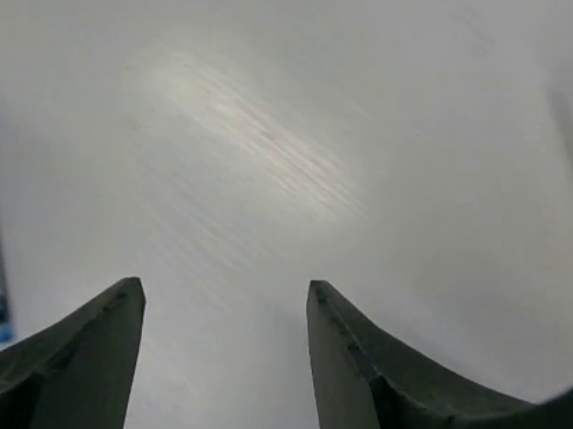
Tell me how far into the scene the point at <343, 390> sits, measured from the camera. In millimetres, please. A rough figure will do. 96 millimetres
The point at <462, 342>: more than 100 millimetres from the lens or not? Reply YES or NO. YES
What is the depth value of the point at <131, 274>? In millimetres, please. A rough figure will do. 300 millimetres
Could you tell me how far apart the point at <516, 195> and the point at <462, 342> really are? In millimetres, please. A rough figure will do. 76 millimetres
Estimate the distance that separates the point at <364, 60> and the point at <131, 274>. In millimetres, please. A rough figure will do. 169 millimetres
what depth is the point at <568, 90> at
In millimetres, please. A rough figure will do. 273 millimetres
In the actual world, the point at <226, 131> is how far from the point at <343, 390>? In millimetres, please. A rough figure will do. 218 millimetres
